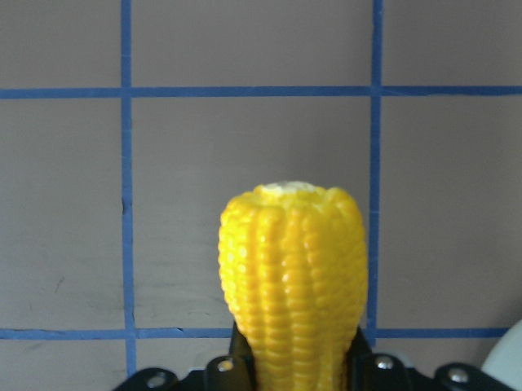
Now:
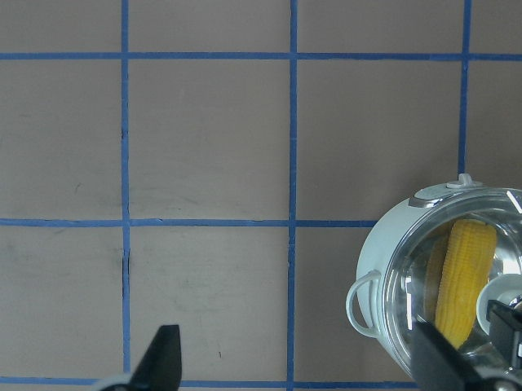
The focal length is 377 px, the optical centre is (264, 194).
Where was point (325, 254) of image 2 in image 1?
hidden
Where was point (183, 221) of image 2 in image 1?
[213, 331]
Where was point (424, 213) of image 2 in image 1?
out of view
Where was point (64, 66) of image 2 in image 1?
[36, 107]
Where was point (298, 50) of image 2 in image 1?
[384, 83]
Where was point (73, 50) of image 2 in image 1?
[50, 83]
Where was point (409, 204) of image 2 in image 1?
out of view
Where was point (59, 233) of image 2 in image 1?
[35, 348]
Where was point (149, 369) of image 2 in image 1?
on the gripper
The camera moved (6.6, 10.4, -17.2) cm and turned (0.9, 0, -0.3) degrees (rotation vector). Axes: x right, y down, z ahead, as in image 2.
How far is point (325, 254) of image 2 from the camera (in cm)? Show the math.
Match in image 1: hidden, so can't triangulate
Depth by eye ~ 54.7 cm
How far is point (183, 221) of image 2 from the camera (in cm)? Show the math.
Match in image 1: (213, 331)
Lens distortion: small
Corrected for the turn = (213, 331) rotated by (-0.9, 0, 0.3) degrees = (212, 337)
Disparity in y = 337 - 221 = 116 px
Pixels from centre = 337 - 194 = 143 px
Depth = (focal length * move down - pixels from centre * move ahead) / disparity = (377 * 10.4 - 143 * (-17.2)) / 116 = (3920.8 - (-2459.6)) / 116 = 6380.4 / 116 = 55.0 cm
